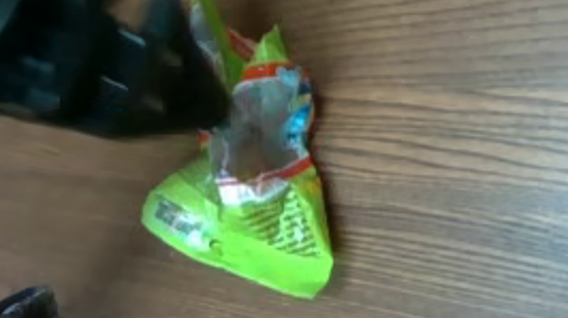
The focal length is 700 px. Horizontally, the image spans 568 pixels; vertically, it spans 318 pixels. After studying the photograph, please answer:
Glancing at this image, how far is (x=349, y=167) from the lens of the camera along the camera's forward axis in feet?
1.428

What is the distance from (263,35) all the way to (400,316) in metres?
0.205

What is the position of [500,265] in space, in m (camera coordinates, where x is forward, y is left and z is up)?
(0.378, -0.120, -0.059)

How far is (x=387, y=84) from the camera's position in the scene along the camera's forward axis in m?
0.423

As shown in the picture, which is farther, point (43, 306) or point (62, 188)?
point (62, 188)

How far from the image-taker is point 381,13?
42.9cm

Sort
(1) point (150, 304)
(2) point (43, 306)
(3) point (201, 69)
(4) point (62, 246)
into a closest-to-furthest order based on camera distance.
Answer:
(2) point (43, 306) → (3) point (201, 69) → (1) point (150, 304) → (4) point (62, 246)

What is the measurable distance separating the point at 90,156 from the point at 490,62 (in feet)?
1.055

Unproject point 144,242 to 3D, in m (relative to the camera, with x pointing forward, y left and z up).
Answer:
(0.526, 0.096, -0.057)

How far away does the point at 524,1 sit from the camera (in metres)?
0.376

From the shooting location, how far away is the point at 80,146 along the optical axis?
570 millimetres

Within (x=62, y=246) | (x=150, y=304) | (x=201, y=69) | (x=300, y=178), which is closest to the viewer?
(x=201, y=69)

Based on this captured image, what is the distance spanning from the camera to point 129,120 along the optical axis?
0.305m

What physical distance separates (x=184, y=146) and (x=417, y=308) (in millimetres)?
204

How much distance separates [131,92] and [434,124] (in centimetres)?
18.5

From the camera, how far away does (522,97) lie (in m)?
0.375

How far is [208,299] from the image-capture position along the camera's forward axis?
49.0cm

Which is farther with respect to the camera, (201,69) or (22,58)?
(201,69)

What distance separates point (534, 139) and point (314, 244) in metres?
0.143

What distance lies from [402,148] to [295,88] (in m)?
0.074

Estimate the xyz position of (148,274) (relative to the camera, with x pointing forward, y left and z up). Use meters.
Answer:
(0.521, 0.092, -0.079)

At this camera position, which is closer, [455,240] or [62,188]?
[455,240]

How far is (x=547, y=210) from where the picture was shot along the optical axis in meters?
0.364
